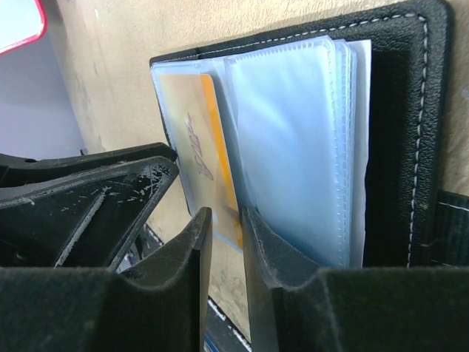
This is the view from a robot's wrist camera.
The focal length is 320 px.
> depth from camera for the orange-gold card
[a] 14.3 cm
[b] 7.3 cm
[a]
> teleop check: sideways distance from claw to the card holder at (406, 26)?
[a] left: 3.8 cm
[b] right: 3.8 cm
[b]
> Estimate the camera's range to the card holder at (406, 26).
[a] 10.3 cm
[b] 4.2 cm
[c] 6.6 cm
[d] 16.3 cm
[c]
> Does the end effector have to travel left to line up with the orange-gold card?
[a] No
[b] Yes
[b]
